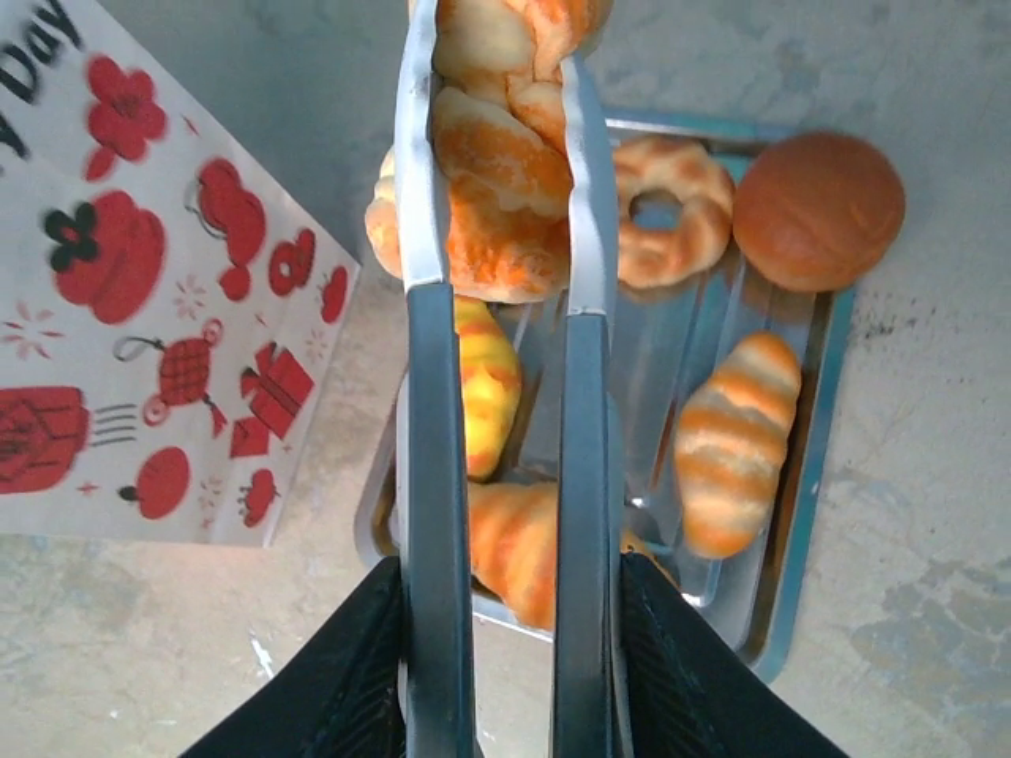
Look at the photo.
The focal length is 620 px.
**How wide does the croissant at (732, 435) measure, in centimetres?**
Width-wise, the croissant at (732, 435) comes in at 5.8 cm.

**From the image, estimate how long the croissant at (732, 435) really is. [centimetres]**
The maximum extent of the croissant at (732, 435) is roughly 13.0 cm.

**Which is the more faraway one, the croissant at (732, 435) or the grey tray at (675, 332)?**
Between the croissant at (732, 435) and the grey tray at (675, 332), the greater distance from the camera belongs to the grey tray.

